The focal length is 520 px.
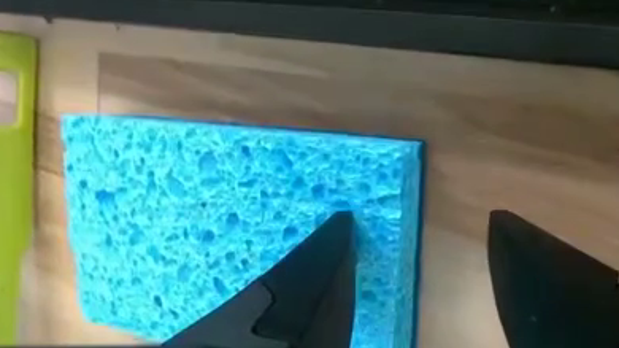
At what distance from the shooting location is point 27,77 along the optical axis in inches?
7.21

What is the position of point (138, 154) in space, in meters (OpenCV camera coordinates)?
(-0.041, -0.005, 0.133)

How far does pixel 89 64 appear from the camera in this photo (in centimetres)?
17.1

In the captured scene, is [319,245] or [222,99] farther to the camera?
[222,99]

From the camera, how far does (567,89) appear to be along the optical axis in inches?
3.77

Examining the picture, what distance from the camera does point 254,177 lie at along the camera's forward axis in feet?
0.38

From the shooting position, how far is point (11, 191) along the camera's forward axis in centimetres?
19.0

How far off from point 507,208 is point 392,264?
0.03 m

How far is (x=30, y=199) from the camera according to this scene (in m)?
0.20

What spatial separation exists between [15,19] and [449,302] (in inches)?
6.70

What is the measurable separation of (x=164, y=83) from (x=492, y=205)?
0.325 ft

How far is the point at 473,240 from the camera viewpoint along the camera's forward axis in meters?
0.11

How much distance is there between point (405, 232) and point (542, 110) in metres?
0.04

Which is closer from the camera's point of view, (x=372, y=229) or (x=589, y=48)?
(x=589, y=48)

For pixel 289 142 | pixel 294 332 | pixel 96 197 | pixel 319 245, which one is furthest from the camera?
pixel 96 197

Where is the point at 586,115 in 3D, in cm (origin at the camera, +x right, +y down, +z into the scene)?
(5.4, -1.1, 9.4)

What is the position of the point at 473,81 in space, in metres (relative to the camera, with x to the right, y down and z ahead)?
(0.035, -0.020, 0.106)

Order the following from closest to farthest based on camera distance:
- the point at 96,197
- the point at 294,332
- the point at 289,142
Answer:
1. the point at 294,332
2. the point at 289,142
3. the point at 96,197

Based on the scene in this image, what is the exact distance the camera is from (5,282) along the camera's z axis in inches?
7.76

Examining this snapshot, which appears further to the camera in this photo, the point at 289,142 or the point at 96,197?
the point at 96,197

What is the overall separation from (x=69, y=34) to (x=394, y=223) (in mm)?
129

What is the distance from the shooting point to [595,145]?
0.310ft

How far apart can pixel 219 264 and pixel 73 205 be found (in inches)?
1.93
